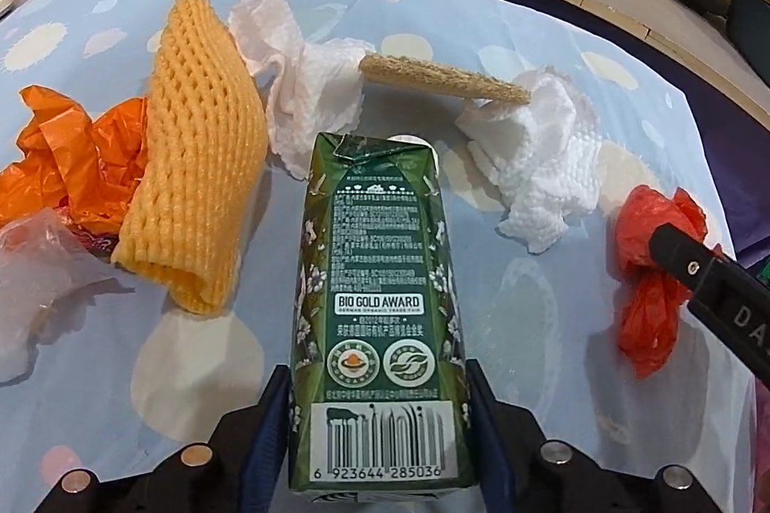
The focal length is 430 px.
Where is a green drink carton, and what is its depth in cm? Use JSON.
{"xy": [376, 311], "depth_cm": 10.8}
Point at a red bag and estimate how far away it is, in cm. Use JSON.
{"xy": [650, 283], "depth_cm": 16.9}
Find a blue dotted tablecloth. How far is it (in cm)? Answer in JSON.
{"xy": [25, 435], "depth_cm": 11.9}
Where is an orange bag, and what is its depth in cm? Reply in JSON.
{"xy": [60, 157], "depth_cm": 10.7}
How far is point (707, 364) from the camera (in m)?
0.18
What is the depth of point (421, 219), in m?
0.13
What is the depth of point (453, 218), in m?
0.19
